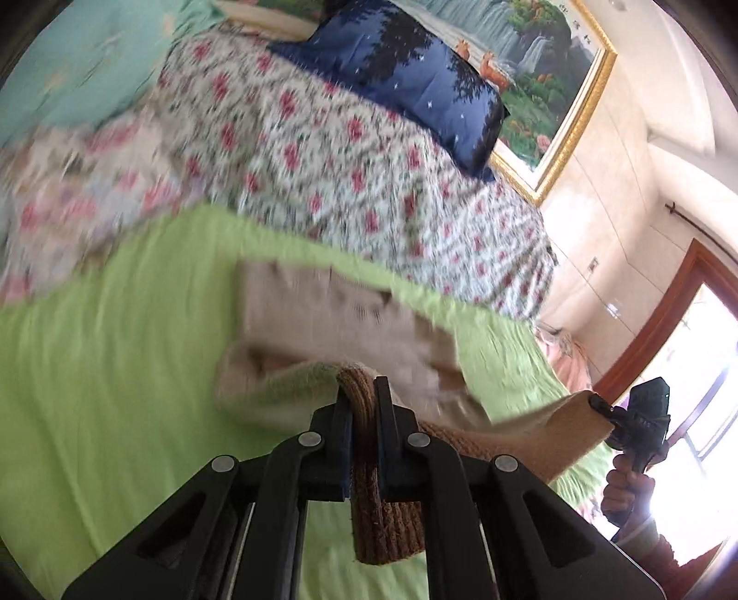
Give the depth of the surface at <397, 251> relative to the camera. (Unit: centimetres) around 71.3 centimeters
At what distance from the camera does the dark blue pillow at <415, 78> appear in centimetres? around 47.0 centimeters
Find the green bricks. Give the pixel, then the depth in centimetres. can't see any green bricks
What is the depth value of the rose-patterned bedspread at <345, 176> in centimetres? around 54.3 centimeters
